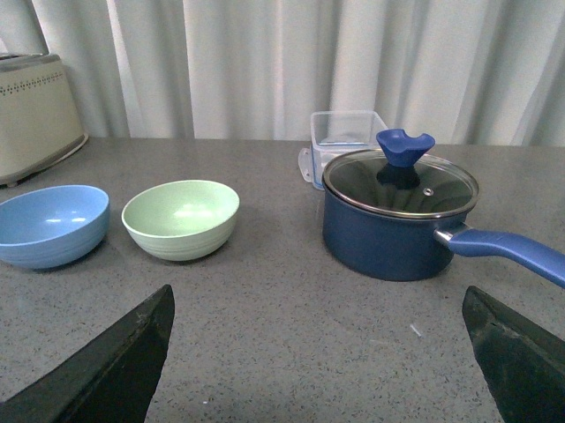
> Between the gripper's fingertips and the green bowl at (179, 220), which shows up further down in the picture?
The gripper's fingertips are further down in the picture.
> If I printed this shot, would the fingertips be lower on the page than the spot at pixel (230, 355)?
No.
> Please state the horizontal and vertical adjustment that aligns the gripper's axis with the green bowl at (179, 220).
The gripper should go 14.6cm left and 16.9cm down.
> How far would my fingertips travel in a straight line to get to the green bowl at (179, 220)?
That's about 39.4cm.
